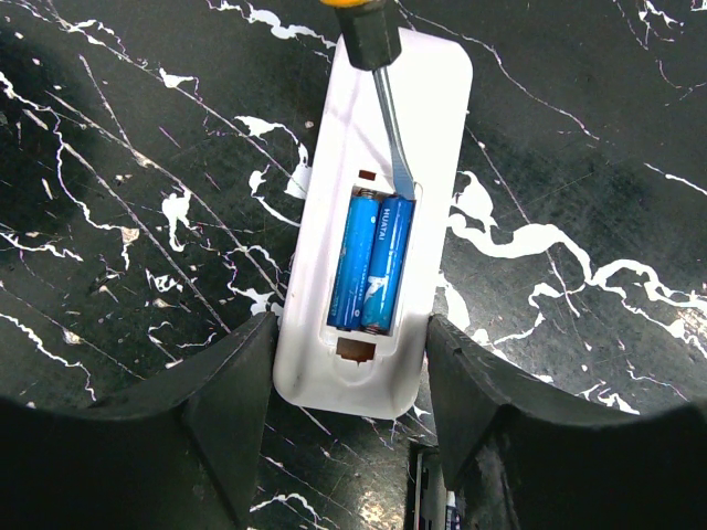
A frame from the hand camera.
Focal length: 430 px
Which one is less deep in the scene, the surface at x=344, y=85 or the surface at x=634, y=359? The surface at x=344, y=85
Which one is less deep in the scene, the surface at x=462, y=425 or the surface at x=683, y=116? The surface at x=462, y=425
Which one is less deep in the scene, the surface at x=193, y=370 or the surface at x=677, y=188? The surface at x=193, y=370
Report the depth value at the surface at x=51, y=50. About 5.9 inches
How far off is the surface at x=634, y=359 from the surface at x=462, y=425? About 4.4 inches
